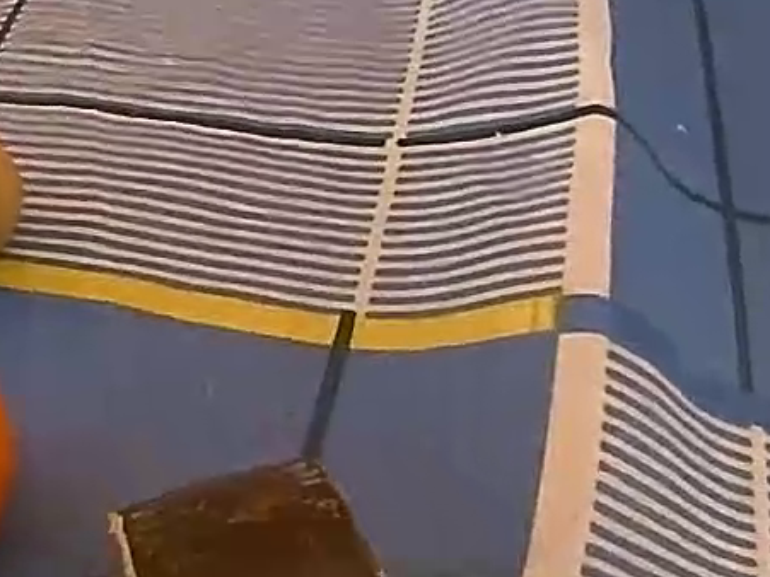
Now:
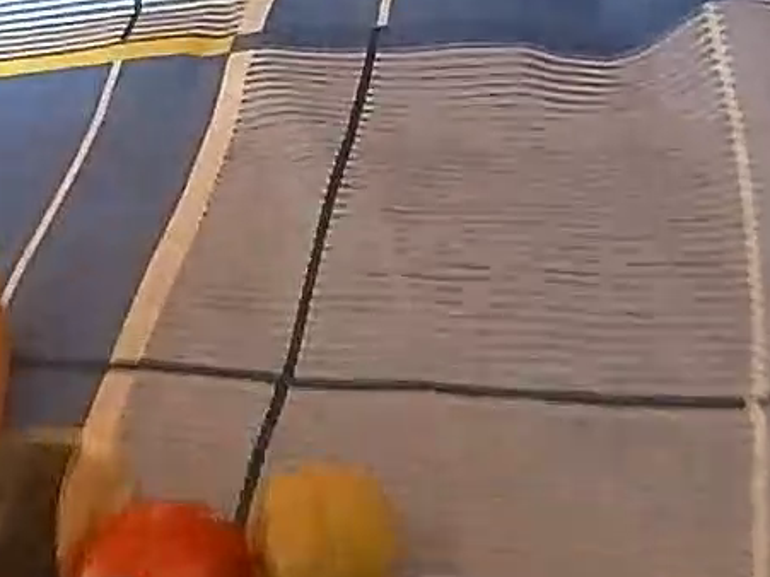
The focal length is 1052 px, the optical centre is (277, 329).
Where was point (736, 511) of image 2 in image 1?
[355, 223]
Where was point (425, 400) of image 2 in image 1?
[87, 113]
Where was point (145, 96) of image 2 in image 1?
out of view
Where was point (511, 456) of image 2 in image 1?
[152, 161]
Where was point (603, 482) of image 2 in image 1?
[232, 188]
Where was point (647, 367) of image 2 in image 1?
[298, 105]
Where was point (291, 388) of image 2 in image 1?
out of view
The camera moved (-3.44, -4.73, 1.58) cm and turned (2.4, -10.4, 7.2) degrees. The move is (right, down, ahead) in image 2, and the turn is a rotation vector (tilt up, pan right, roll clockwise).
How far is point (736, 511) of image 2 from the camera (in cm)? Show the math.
In image 1: (355, 223)
Lens distortion: too large to triangulate
Depth ≈ 17.1 cm
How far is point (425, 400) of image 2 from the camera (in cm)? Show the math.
In image 1: (87, 113)
Lens distortion: small
Corrected for the turn = (87, 113) rotated by (-2.4, 10.4, -7.2) degrees = (258, 175)
Disparity in y = 175 - 400 = -225 px
Pixels from centre = 175 - 329 = -154 px
Depth = (focal length · move down - pixels from centre · move ahead) / disparity = (1052 · (-4.73) - (-154) · 1.58) / (-225) = (-4975.96 - (-243.32)) / (-225) = -4732.64 / (-225) = 21.0 cm
